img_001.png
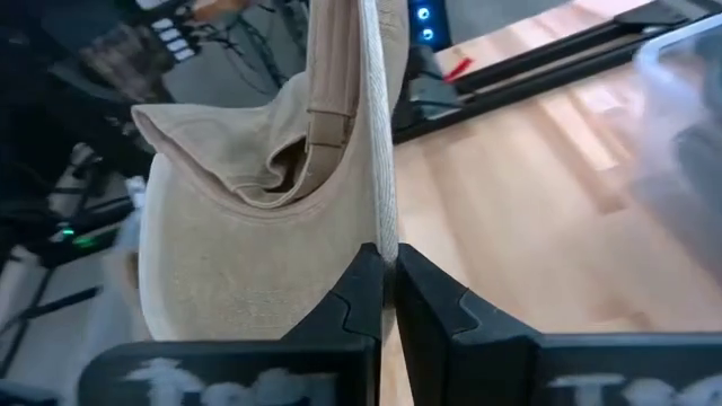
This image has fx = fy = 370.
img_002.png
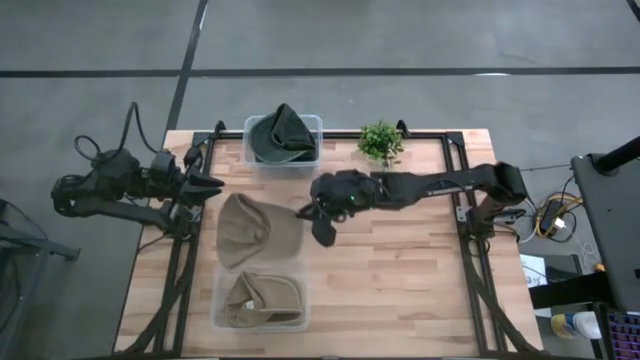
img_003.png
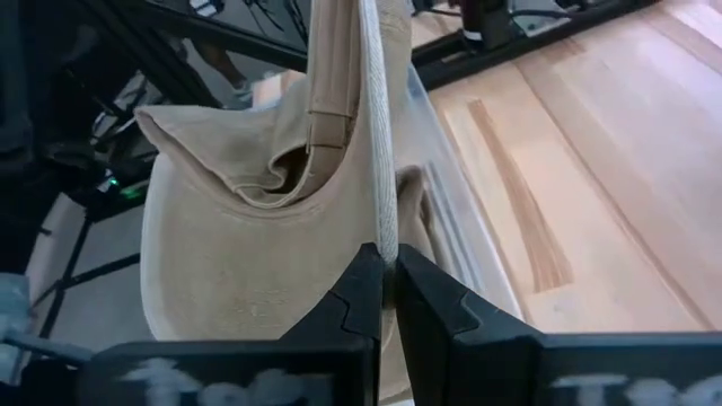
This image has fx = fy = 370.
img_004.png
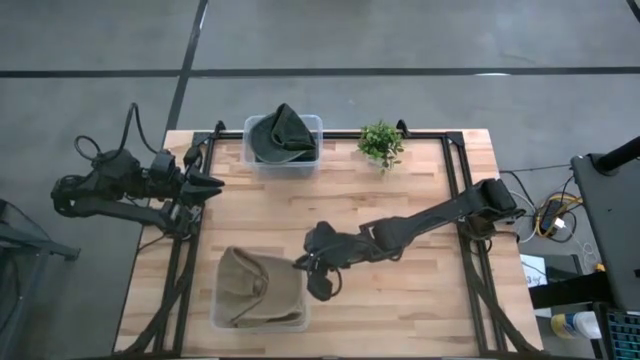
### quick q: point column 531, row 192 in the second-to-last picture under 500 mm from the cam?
yes

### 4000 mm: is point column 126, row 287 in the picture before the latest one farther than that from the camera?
no

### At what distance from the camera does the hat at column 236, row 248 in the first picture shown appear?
198 mm or so.

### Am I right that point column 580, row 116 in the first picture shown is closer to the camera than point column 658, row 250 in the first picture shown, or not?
no

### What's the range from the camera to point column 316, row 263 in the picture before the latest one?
Approximately 176 mm.

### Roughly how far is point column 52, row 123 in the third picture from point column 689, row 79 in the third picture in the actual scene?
Roughly 744 mm in a straight line.

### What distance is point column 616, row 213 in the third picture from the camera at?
Around 302 mm.

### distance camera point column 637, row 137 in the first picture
Close to 405 mm.

